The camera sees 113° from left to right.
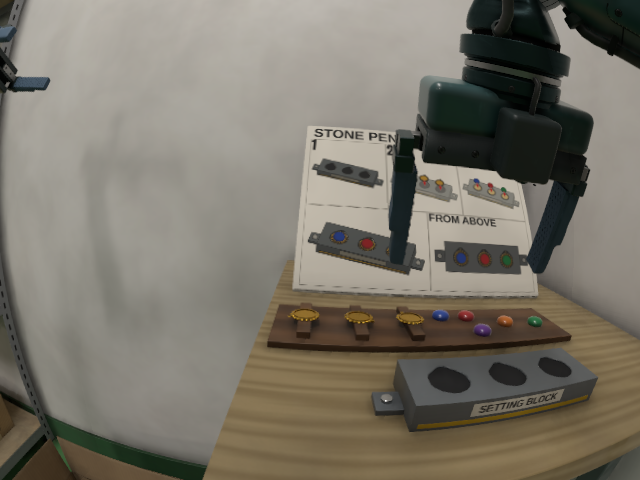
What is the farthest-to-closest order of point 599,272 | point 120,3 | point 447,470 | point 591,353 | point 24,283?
point 24,283
point 120,3
point 599,272
point 591,353
point 447,470

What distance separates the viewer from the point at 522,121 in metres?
0.131

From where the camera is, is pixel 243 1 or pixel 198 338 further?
pixel 198 338

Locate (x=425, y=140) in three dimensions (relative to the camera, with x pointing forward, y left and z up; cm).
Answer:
(16.9, -5.9, 5.6)

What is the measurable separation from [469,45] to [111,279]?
0.823 metres

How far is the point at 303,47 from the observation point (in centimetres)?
58.4

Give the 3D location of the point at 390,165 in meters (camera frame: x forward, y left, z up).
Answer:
(0.545, -0.123, 0.130)

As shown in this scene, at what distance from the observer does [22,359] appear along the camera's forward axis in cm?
71.3

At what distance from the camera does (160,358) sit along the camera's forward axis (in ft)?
2.338

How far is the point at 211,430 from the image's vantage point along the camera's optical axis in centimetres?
75.5

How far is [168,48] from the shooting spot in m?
0.579

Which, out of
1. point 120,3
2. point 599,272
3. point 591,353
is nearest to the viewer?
point 591,353

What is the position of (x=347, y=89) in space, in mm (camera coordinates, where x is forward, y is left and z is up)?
(601, -55, 303)

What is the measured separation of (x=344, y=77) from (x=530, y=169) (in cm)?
54.2

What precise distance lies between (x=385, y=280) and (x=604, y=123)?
47.2 cm

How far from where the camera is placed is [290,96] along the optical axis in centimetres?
60.4

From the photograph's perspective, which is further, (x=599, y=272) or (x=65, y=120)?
(x=65, y=120)

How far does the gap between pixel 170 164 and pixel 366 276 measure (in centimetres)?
46.9

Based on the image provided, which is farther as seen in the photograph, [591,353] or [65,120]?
[65,120]

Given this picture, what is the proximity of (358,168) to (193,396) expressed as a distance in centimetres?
68.9

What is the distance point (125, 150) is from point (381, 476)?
2.456 ft

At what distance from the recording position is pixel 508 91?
13.8 cm

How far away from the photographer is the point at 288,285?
500 millimetres
